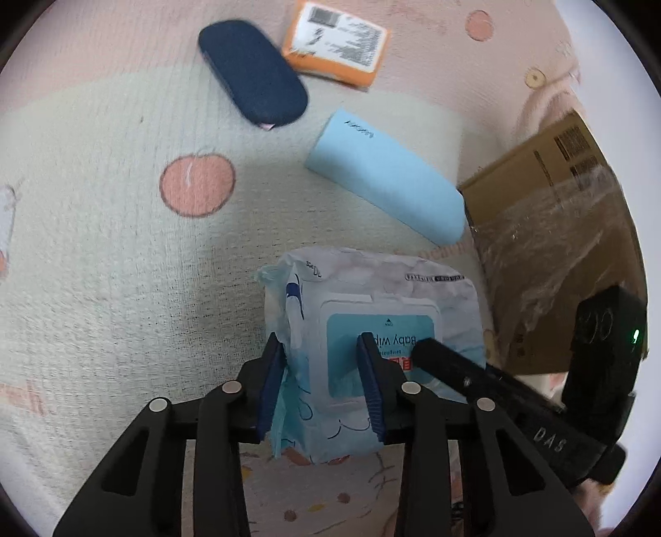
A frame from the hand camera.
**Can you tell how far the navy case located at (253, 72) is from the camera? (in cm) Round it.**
It's roughly 16 cm from the lens.

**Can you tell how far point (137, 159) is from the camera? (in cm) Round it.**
It's roughly 13 cm from the lens.

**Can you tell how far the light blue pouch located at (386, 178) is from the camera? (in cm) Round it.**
It's roughly 19 cm from the lens.

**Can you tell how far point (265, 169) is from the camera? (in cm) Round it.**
It's roughly 17 cm from the lens.

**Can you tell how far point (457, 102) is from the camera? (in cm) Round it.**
It's roughly 32 cm from the lens.

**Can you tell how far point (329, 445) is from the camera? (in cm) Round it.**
It's roughly 10 cm from the lens.

